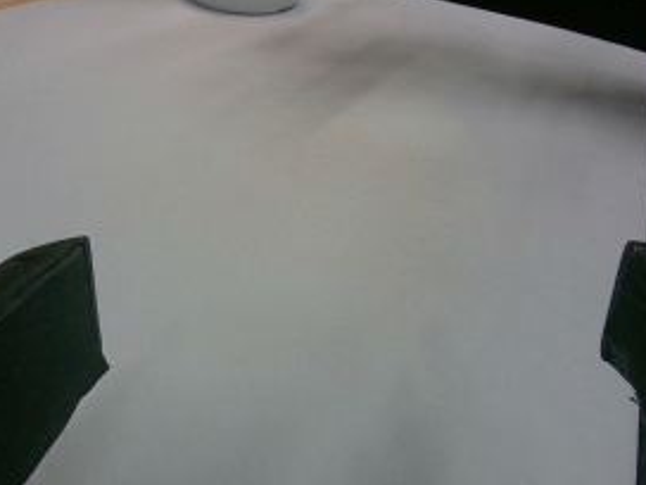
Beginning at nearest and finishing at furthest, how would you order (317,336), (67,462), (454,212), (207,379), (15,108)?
(67,462)
(207,379)
(317,336)
(454,212)
(15,108)

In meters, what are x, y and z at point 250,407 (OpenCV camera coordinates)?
(-0.025, 0.056, 0.175)

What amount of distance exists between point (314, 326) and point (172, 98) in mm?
206

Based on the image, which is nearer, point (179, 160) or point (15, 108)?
point (179, 160)

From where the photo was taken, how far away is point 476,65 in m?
0.439

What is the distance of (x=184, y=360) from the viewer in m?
0.186

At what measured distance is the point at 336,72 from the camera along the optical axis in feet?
1.299

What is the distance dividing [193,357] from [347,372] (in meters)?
0.057

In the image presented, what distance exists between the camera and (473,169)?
1.021 ft

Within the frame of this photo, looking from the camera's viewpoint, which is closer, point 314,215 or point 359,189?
point 314,215

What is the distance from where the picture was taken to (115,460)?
6.10 inches

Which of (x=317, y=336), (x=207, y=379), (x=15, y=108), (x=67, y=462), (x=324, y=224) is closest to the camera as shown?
(x=67, y=462)

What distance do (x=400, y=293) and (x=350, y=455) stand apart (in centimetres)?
7.9

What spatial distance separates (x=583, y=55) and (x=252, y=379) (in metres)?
0.465

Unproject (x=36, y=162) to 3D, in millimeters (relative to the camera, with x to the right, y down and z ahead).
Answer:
(-151, -42, 264)

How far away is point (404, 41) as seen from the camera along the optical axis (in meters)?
0.467

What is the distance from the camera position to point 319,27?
0.468 metres

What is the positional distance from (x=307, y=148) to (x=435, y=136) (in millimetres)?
89

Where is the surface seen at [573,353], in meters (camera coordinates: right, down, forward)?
(0.101, 0.045, 0.212)

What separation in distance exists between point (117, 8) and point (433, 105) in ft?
0.970

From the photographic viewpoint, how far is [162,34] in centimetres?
41.7

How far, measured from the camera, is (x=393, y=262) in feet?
0.788

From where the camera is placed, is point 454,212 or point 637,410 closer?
point 637,410
